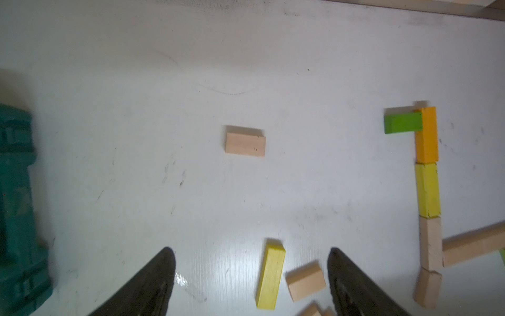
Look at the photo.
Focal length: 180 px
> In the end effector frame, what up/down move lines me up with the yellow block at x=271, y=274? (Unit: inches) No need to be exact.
Down 7 inches
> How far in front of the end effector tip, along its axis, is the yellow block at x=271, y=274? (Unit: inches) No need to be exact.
4 inches
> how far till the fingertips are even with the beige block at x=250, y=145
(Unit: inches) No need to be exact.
7 inches
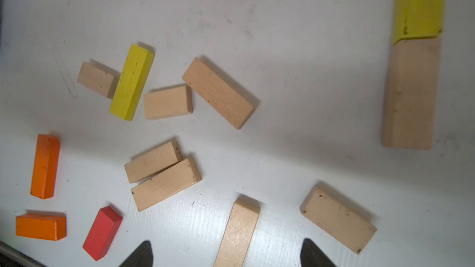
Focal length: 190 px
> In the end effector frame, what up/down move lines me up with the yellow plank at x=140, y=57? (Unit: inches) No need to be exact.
Up 3 inches
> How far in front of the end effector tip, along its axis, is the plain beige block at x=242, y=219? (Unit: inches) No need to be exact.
3 inches
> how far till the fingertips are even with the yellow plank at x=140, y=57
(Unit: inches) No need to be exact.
8 inches
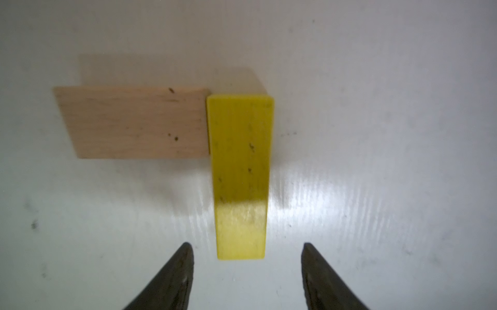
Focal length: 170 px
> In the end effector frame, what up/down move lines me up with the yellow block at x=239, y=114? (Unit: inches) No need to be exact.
Up 3 inches
